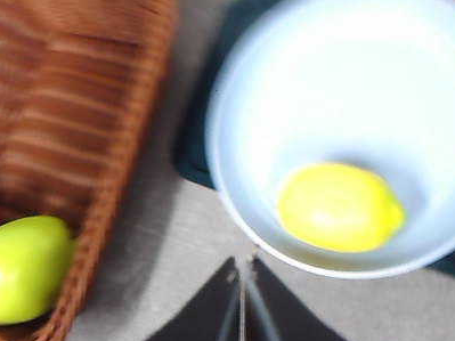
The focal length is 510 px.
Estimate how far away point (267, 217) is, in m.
0.35
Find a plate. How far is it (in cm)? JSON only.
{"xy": [371, 47], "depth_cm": 35.9}
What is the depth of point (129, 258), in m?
0.40
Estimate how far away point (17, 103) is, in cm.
46.1
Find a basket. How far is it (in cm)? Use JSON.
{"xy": [51, 94], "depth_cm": 45.6}
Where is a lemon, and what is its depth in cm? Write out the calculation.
Location: (339, 205)
Edge pixels: (281, 190), (402, 225)
Span in pixels = √((402 − 281)² + (225 − 190)²) = 126 px
Physical span ≈ 7.4 cm
Distance from the camera = focal length × physical span / span in pixels = 510 × 7.4 / 126 = 30.0 cm
